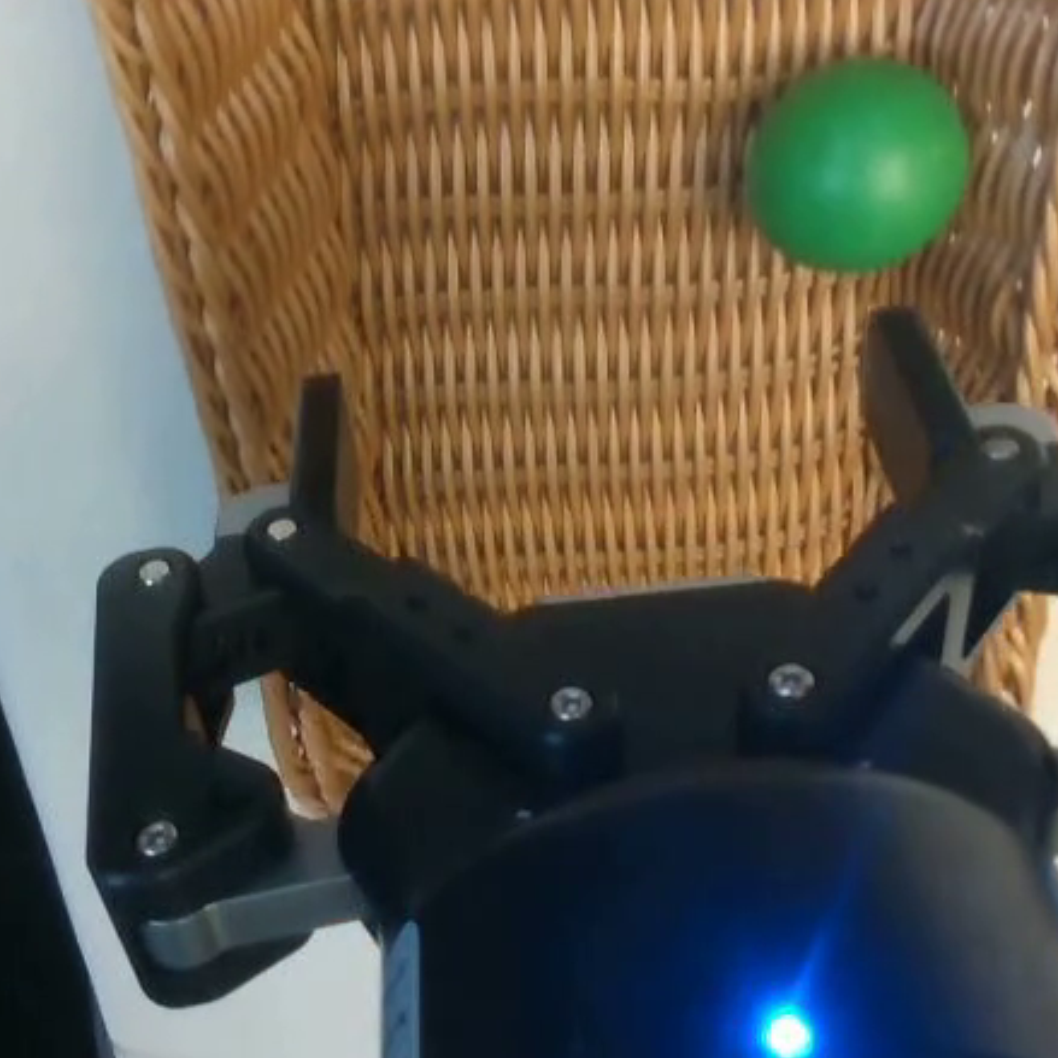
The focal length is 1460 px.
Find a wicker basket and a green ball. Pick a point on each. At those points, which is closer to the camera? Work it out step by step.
Wicker basket: at (454, 194), depth: about 33.7 cm
Green ball: at (861, 153), depth: about 29.1 cm
Comparison: 29.1 < 33.7
Closer: green ball
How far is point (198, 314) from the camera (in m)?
0.306
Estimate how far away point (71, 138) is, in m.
0.357
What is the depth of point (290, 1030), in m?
0.591
